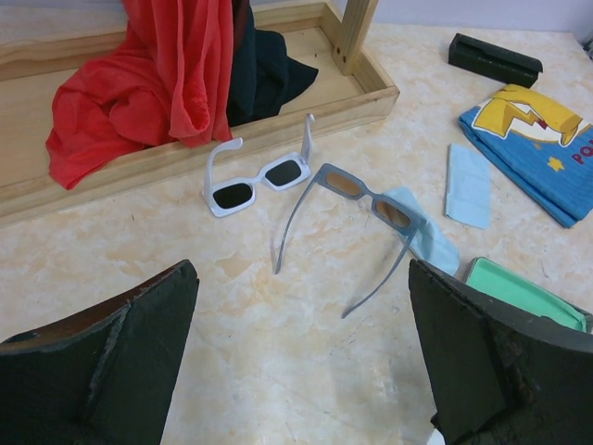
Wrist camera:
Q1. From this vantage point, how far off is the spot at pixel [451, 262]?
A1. 46.4 centimetres

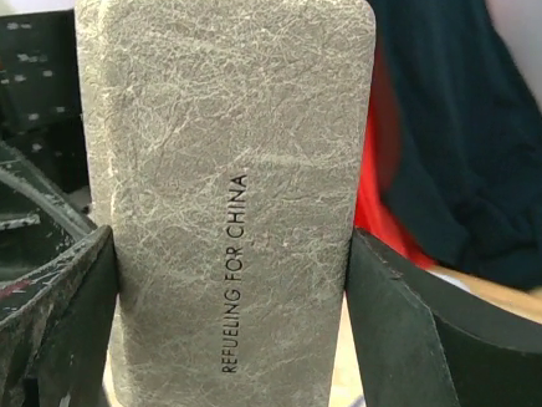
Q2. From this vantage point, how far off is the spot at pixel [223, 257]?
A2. 12.8 centimetres

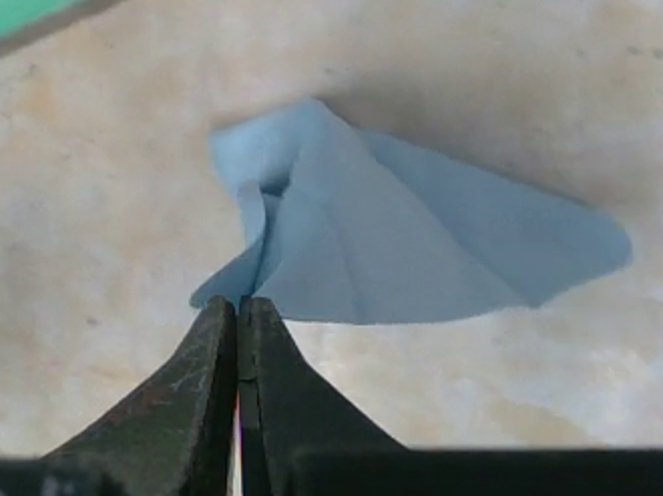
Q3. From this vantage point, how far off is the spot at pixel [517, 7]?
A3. 21.3 centimetres

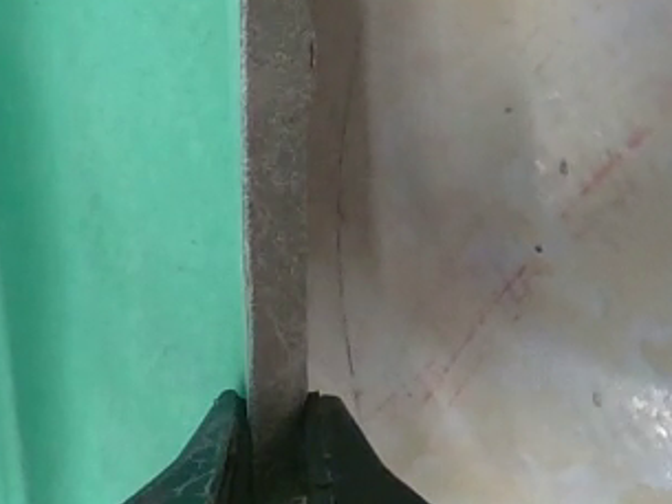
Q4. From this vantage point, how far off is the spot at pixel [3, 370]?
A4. 17.0 centimetres

